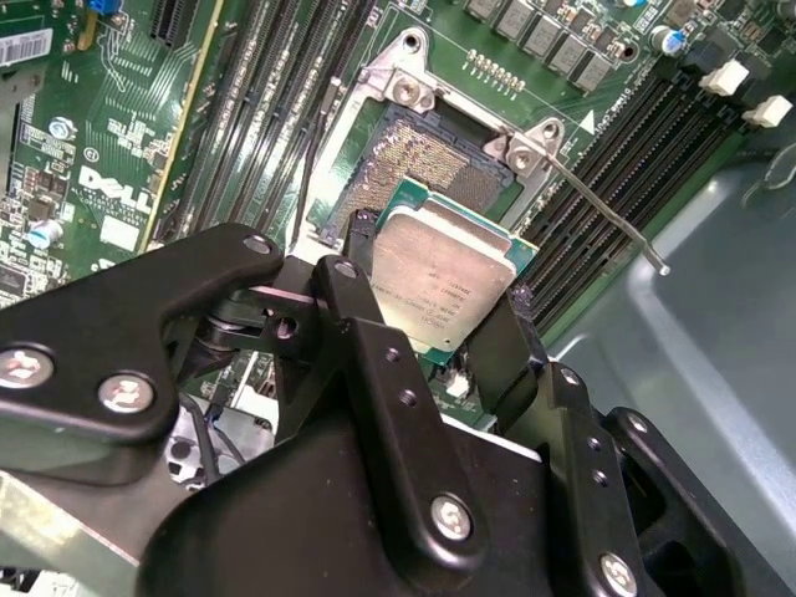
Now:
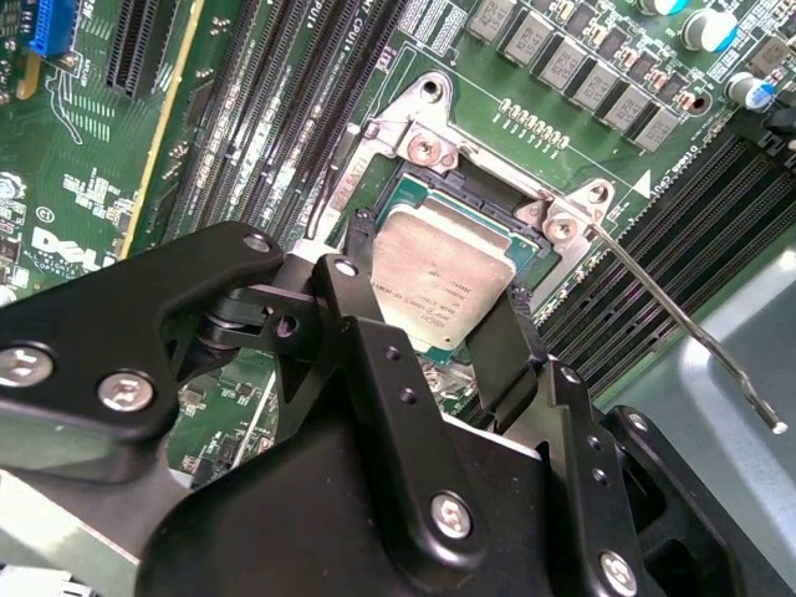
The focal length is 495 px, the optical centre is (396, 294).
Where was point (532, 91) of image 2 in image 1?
[493, 42]
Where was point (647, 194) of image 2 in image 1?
[592, 131]
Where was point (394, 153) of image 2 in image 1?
[383, 96]
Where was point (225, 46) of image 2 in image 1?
[246, 4]
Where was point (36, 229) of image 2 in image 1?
[83, 168]
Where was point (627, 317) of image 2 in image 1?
[581, 240]
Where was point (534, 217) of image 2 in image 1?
[499, 151]
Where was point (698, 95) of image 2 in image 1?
[627, 44]
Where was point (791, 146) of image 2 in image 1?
[700, 84]
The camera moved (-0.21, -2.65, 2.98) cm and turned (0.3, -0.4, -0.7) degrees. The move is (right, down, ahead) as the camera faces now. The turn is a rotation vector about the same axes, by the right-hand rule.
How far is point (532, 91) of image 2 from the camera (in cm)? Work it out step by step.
In image 1: (493, 42)
Lens distortion: small
Without the rotation = (493, 42) rotated by (-0.3, 0.4, 0.7) degrees = (499, 46)
Parallax in y = 46 − 91 = -45 px
Pixels from centre = 46 − 294 = -248 px
Depth = (focal length × move down − pixels from centre × move ahead) ÷ parallax = (495 × (-2.65) − (-248) × 2.98) ÷ (-45) = (-1311.75 − (-739.04)) ÷ (-45) = -572.71 ÷ (-45) = 12.7 cm
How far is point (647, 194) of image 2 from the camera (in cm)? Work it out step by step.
In image 1: (592, 131)
Lens distortion: small
Without the rotation = (592, 131) rotated by (-0.3, 0.4, 0.7) degrees = (598, 136)
Parallax in y = 136 − 194 = -58 px
Pixels from centre = 136 − 294 = -158 px
Depth = (focal length × move down − pixels from centre × move ahead) ÷ parallax = (495 × (-2.65) − (-158) × 2.98) ÷ (-58) = (-1311.75 − (-470.84)) ÷ (-58) = -840.91 ÷ (-58) = 14.5 cm
